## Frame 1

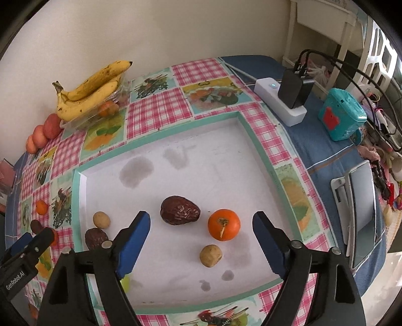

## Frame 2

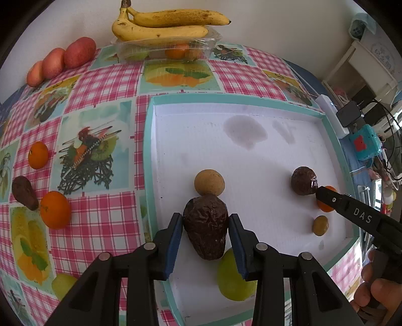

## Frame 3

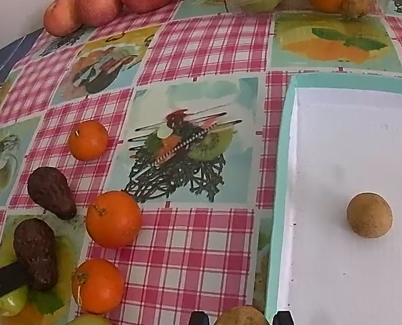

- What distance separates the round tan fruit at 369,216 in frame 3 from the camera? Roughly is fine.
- 15 centimetres.
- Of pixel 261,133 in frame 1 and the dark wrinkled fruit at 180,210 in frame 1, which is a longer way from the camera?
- Pixel 261,133 in frame 1.
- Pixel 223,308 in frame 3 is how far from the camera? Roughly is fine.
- 17 centimetres.
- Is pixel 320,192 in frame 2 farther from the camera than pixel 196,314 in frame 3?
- Yes.
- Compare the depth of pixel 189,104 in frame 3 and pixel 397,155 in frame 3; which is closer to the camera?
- Pixel 397,155 in frame 3.
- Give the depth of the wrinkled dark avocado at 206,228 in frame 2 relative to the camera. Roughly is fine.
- 11 centimetres.
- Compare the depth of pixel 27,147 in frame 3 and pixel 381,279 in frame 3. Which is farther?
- Pixel 27,147 in frame 3.
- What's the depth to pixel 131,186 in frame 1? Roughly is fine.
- 21 centimetres.
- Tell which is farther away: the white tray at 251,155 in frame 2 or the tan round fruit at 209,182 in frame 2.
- The white tray.
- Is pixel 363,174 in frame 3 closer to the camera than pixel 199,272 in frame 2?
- No.
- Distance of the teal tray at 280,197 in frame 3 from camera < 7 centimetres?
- No.
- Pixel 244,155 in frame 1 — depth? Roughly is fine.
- 21 centimetres.
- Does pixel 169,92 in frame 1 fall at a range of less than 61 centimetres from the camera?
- Yes.
